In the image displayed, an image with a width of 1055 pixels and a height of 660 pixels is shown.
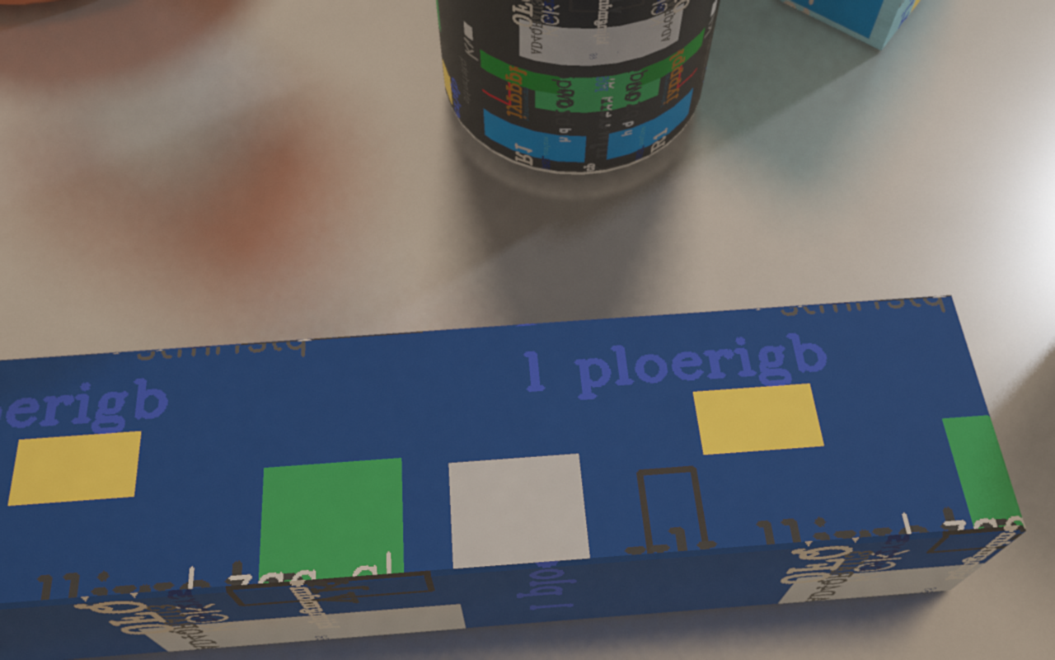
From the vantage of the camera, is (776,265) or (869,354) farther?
(776,265)

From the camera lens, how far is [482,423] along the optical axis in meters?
0.185

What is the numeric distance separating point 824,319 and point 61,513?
5.44 inches

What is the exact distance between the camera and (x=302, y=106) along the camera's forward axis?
0.269 m

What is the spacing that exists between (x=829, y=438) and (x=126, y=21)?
215 millimetres

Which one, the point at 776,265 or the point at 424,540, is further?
the point at 776,265

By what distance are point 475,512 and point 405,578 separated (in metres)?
0.016

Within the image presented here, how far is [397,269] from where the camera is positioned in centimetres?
24.5

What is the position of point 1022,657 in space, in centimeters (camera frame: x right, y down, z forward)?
(9.5, 6.3, 20.2)

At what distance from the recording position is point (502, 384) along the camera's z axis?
0.189 meters

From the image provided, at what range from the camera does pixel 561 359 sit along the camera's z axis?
7.52 inches

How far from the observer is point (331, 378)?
18.9 cm

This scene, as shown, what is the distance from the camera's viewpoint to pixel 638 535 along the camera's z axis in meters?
0.175

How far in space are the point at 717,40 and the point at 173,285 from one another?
0.152 metres

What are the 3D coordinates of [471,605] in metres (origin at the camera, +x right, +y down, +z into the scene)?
(-0.010, 0.050, 0.190)

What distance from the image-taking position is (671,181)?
258 millimetres

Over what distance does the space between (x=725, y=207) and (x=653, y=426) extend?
0.087m

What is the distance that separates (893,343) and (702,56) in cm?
8.6

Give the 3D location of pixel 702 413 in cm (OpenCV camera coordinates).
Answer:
(3.1, 1.5, 18.6)

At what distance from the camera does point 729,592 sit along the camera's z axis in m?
0.196
